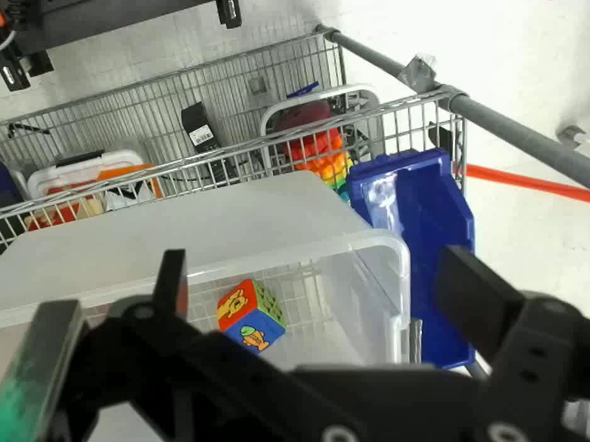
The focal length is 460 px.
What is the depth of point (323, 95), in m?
1.305
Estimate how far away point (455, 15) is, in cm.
138.8
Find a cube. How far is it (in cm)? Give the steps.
Position in the image: (249, 311)
Opposite edges: (227, 293), (275, 340)
Span in the image = √((275 − 227)² + (340 − 293)²) = 67 px
Real span ≈ 11.6 cm
Depth = focal length × real span ÷ span in the image = 460 × 11.6 ÷ 67 = 79.6 cm
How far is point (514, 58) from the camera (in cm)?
145.9
